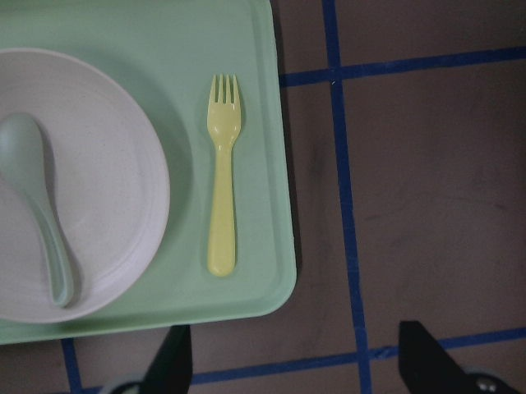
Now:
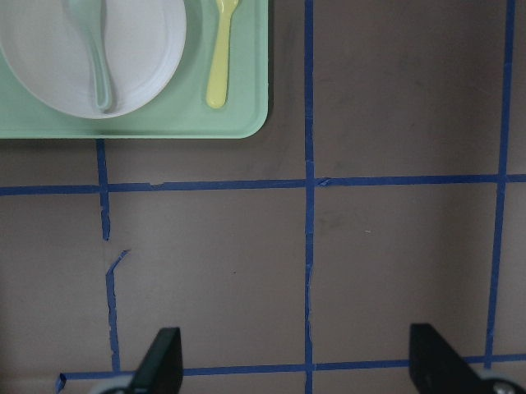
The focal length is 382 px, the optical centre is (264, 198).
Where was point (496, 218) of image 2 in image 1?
out of view
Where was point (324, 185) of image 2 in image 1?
[382, 356]
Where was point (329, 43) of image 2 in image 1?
[371, 167]
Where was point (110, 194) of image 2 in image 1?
out of view
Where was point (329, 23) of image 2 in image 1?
[370, 141]
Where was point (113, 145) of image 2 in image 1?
[84, 340]
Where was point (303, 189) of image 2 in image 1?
[354, 365]
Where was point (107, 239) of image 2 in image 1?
out of view
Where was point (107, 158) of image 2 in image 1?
[77, 354]
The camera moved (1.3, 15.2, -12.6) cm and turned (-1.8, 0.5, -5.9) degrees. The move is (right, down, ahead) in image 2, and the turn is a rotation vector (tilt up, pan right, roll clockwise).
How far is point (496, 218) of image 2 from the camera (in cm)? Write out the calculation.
Same point in image 1: out of view, so can't triangulate
Estimated depth: about 47.8 cm
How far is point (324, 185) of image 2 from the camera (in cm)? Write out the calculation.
Same point in image 1: (382, 356)
Lens distortion: small
With the camera's turn undone = (382, 356) rotated by (1.8, -0.5, 5.9) degrees = (361, 353)
Disparity in y = 353 - 185 = 168 px
Pixels from centre = 353 - 198 = 155 px
Depth = (focal length * move down - pixels from centre * move ahead) / disparity = (382 * 15.2 - 155 * (-12.6)) / 168 = (5806.4 - (-1953)) / 168 = 7759.4 / 168 = 46.2 cm
